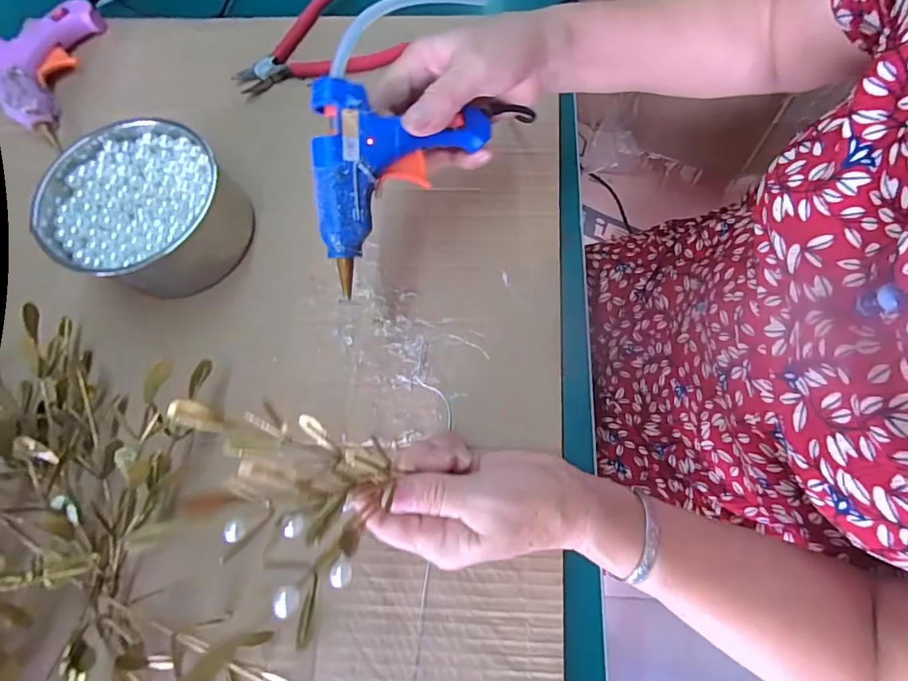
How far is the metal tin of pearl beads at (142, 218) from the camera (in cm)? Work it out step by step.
Endpoints: (30, 209), (253, 207)
Real span ~ 16.7 cm
Span in pixels = sqrt((253 - 30)**2 + (209 - 207)**2) = 223 px
Focal length ~ 480 px
Distance = focal length * real span / span in pixels = 480 * 16.7 / 223 = 35.9 cm
